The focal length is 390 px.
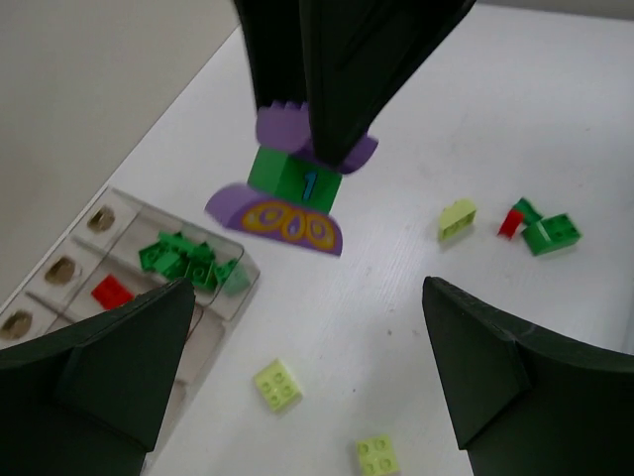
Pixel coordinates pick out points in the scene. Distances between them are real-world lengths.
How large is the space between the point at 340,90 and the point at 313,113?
0.042ft

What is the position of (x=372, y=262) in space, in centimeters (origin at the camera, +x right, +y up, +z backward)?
(6.2, -2.2, -45.7)

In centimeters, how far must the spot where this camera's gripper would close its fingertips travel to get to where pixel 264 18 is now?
13.8

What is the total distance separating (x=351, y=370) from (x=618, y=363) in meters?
0.36

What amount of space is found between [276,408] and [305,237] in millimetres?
266

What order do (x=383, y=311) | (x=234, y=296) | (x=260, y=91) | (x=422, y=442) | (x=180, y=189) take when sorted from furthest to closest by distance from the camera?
(x=180, y=189), (x=234, y=296), (x=383, y=311), (x=422, y=442), (x=260, y=91)

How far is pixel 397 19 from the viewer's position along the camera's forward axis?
0.14m

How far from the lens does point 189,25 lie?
63.2 cm

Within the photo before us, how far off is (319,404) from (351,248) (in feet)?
0.59

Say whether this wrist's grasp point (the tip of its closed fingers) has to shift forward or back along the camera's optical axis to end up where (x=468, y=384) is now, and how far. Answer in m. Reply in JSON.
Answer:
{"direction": "back", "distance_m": 0.044}

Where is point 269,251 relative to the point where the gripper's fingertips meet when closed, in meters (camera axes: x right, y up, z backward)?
(-0.057, 0.006, -0.340)

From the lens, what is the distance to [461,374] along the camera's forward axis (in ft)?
0.36

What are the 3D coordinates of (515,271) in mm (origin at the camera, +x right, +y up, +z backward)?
(214, -30, -422)

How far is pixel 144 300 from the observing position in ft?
0.38

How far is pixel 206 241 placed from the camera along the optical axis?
1.609 feet

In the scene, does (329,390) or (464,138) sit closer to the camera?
(329,390)

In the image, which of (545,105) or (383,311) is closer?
(383,311)

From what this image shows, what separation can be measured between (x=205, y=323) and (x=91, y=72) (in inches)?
14.69

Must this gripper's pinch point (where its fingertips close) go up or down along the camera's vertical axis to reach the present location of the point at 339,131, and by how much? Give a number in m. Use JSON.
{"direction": "up", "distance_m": 0.058}

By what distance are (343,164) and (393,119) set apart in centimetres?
41.9

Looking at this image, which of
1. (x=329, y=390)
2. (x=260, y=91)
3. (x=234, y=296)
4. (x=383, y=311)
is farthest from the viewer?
(x=234, y=296)

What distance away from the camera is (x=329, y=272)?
1.514ft

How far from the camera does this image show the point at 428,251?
451 millimetres

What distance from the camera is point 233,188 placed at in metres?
0.18

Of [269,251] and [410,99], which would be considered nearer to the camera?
[269,251]

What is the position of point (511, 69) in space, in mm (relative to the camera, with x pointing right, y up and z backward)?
(278, 251, -557)

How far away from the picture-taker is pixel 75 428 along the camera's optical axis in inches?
3.20
